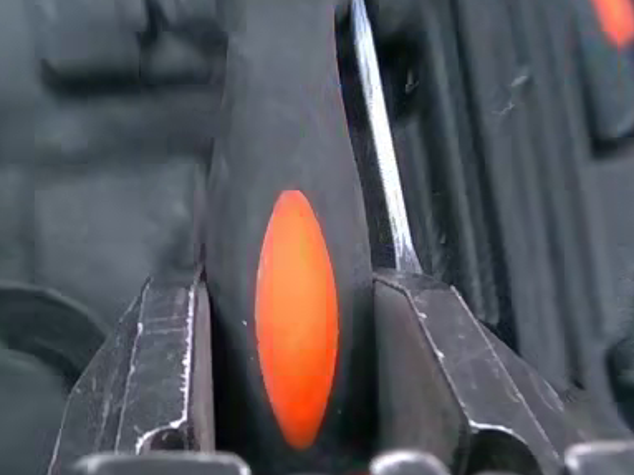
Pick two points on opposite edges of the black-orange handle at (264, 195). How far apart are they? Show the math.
Actual span ≈ 2.0 cm
Edges: (209, 198), (361, 190)
Apparent span = √((361 - 209)² + (198 - 190)²) = 152 px
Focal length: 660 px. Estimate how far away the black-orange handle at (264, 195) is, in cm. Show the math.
Distance = focal length · actual span / apparent span = 660 · 2.0 / 152 = 8.7 cm
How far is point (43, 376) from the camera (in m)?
0.124
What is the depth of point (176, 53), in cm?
13.4
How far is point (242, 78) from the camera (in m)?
0.086
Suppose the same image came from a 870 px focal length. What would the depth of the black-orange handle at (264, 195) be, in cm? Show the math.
Distance = focal length · actual span / apparent span = 870 · 2.0 / 152 = 11.4 cm
